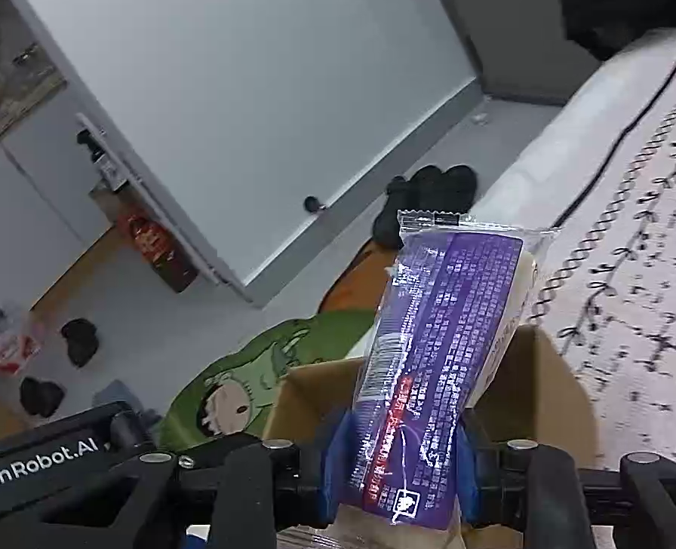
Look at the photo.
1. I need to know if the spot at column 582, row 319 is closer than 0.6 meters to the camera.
yes
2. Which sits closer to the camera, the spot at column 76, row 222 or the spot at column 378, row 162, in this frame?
the spot at column 378, row 162
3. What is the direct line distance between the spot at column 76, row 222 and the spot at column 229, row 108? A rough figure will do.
about 1.3 meters
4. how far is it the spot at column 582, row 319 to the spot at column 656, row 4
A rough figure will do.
about 0.4 meters
